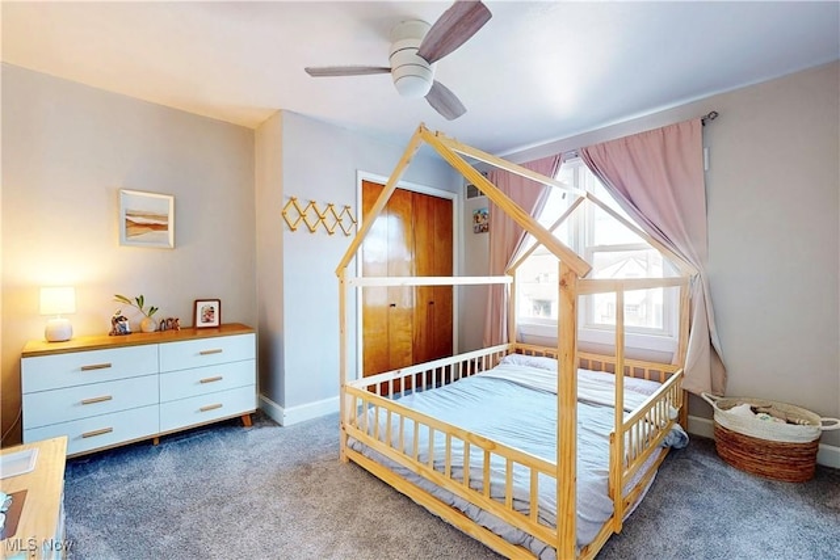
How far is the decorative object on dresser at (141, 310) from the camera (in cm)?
268.6
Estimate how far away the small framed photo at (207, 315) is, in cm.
294.5
